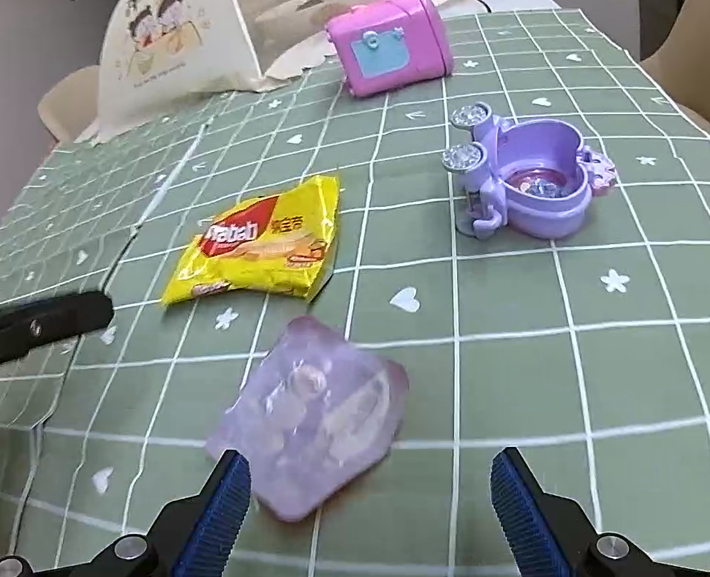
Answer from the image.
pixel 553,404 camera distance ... 154 mm
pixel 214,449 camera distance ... 185 mm
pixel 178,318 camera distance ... 254 mm
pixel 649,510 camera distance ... 115 mm
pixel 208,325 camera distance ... 242 mm
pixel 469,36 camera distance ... 442 mm
